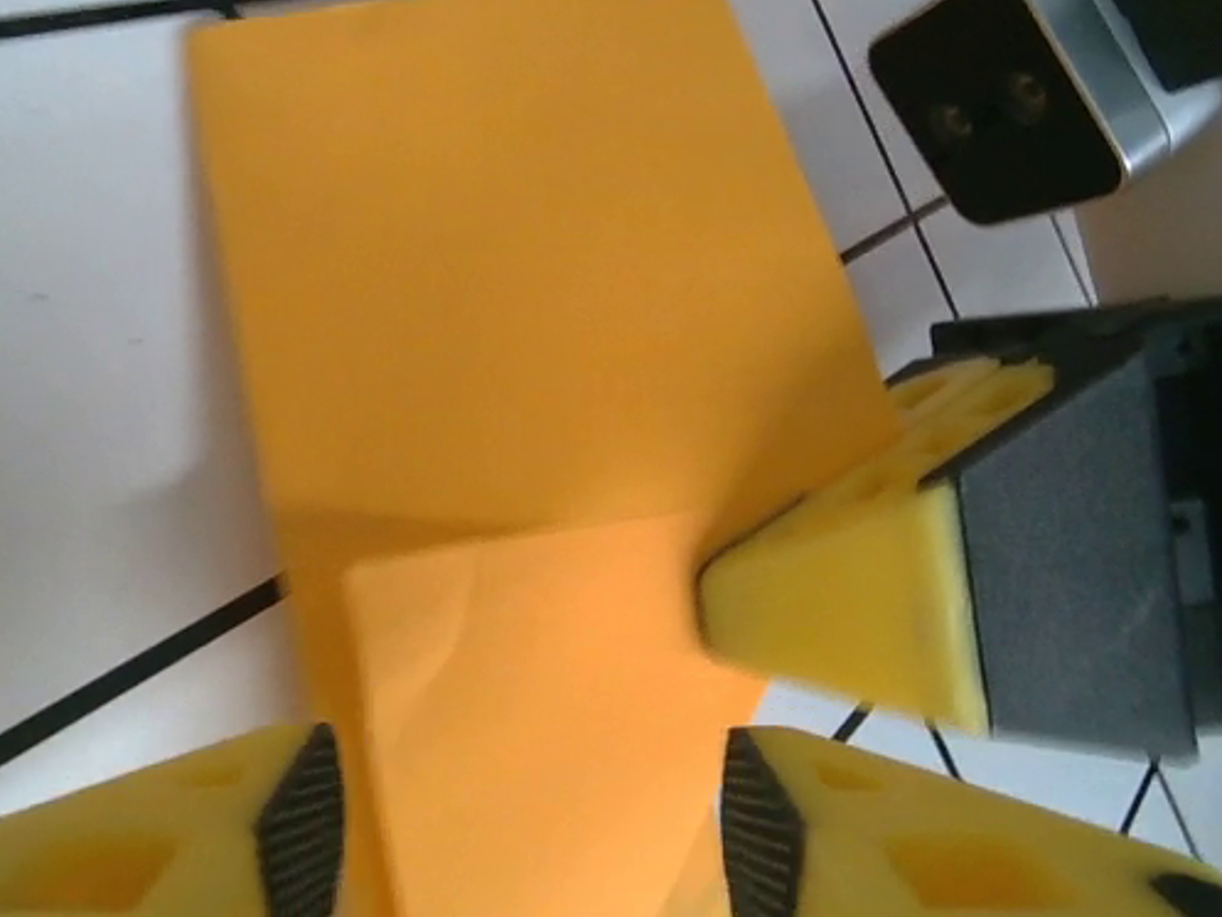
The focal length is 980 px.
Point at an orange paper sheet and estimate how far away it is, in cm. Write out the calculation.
Position in the image: (551, 338)
Edges: (281, 547), (894, 428)
Size in the image = √((894 − 281)² + (547 − 428)²) = 624 px
Actual size ≈ 9.9 cm
Depth = focal length × actual size / size in the image = 980 × 9.9 / 624 = 15.5 cm
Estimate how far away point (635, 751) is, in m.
0.14
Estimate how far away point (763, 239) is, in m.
0.16
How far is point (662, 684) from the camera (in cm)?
14.7
